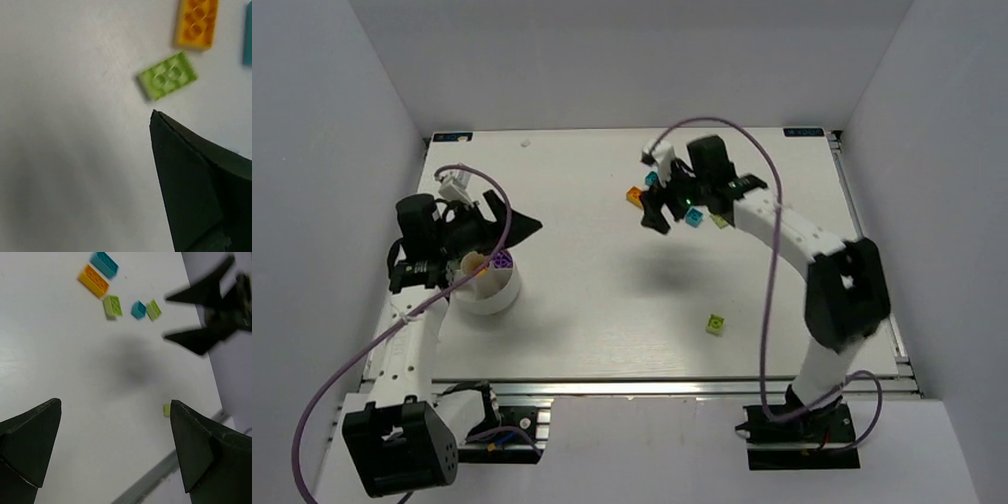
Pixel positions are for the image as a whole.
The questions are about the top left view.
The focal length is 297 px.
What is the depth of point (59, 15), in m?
0.30
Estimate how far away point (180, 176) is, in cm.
10.4
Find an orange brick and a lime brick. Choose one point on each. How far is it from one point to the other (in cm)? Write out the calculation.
Orange brick: at (198, 13), depth ≈ 27.5 cm
Lime brick: at (167, 75), depth ≈ 27.2 cm
Offset in the image plane ≈ 6.6 cm
Depth offset = 27.5 - 27.2 = 0.3 cm
Total distance = √(offset in the image plane² + depth offset²) = √(6.6² + 0.3²) = 6.6 cm
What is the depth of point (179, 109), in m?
0.29
